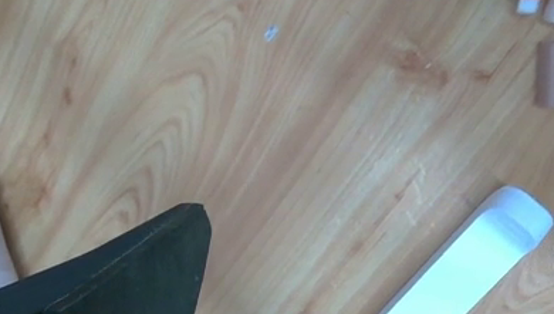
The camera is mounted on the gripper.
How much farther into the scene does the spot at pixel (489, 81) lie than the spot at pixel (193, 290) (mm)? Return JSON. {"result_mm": 135}
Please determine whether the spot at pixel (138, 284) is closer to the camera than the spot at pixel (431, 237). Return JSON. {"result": true}
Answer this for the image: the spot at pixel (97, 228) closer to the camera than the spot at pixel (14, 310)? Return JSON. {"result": false}
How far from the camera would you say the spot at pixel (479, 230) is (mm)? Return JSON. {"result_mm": 283}
